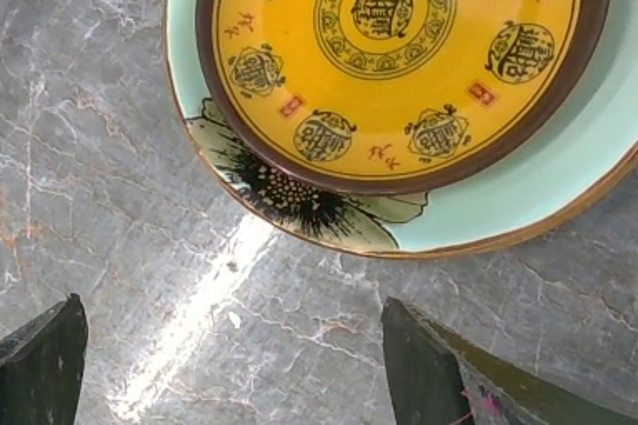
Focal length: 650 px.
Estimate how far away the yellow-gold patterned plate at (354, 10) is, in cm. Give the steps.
Real size ≈ 15.0 cm
Edge pixels: (197, 10), (607, 10)
Apparent size = 607 - 197 = 410 px
Depth = focal length · real size / apparent size = 650 · 15.0 / 410 = 23.8 cm
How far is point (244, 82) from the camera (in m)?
0.266
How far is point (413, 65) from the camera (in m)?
0.247
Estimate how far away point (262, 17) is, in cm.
27.1
